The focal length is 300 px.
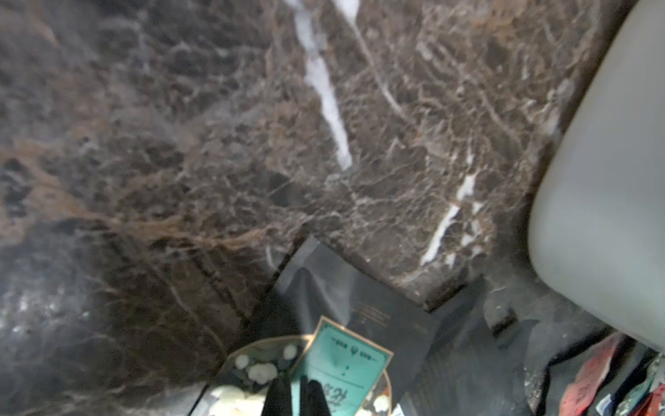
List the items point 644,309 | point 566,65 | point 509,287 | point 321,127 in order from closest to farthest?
point 321,127 → point 644,309 → point 566,65 → point 509,287

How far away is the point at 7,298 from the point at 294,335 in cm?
7.3

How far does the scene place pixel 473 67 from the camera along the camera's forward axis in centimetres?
11.2

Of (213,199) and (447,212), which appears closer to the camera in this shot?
(213,199)

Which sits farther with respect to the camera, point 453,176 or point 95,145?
point 453,176

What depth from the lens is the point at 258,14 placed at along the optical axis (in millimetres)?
73

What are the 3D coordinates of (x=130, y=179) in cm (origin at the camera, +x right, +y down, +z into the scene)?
(-4.7, -0.6, 6.6)

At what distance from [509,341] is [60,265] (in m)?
0.199

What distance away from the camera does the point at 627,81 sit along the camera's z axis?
128mm

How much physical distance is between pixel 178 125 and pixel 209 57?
0.016m

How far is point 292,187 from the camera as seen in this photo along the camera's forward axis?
8.7 cm

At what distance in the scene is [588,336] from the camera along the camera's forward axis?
0.762 ft

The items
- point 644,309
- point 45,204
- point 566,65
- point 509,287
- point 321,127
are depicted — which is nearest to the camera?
point 45,204

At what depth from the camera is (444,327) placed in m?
0.137

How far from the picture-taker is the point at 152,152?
2.65 inches

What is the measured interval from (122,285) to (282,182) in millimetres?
48

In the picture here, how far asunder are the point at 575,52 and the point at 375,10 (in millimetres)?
102

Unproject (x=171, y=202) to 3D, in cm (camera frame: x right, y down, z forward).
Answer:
(-4.0, -0.1, 7.2)

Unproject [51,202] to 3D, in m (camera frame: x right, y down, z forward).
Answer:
(-0.061, -0.001, 0.059)

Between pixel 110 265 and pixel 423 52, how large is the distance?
106 mm

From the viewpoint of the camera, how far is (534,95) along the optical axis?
13.2 cm

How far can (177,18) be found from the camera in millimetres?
65

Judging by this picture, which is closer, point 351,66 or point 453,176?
point 351,66
